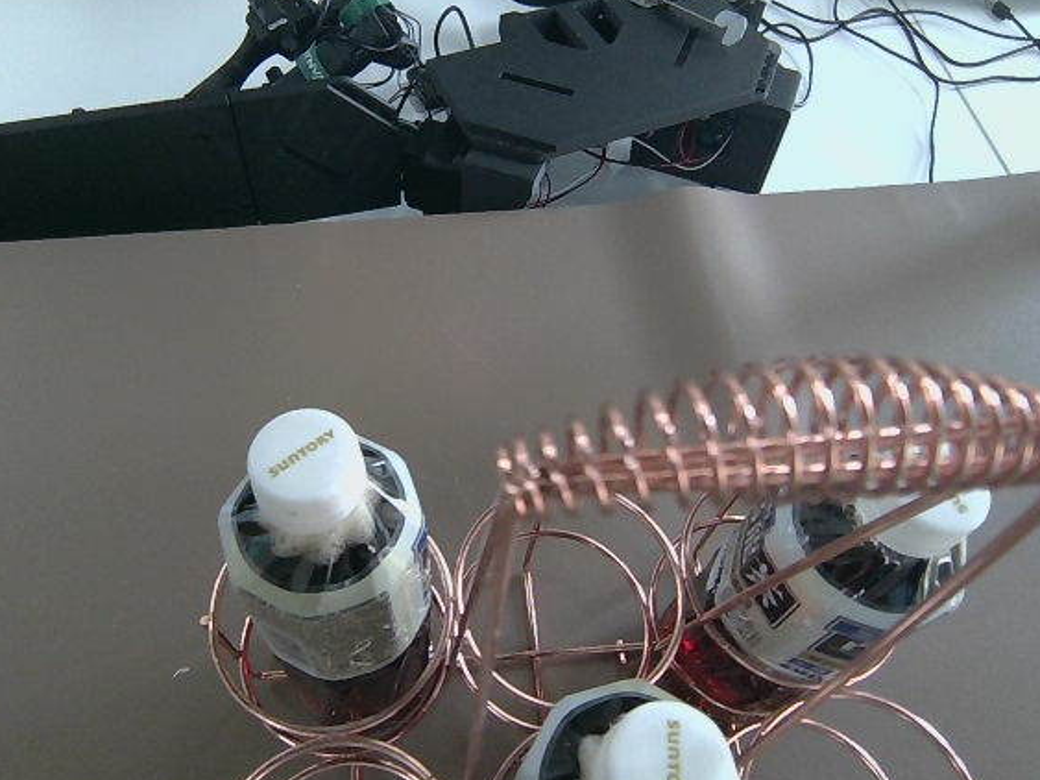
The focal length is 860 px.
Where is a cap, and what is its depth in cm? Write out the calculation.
Pixel: (307, 474)
Edge pixels: (290, 411), (323, 532)
Size in the image = sqrt((323 - 290)**2 + (532 - 411)**2) = 125 px
True size ~ 3.5 cm
Depth = focal length * true size / size in the image = 860 * 3.5 / 125 = 24.1 cm
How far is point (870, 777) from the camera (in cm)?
35.7
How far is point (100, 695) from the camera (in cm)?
37.9
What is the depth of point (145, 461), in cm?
44.1
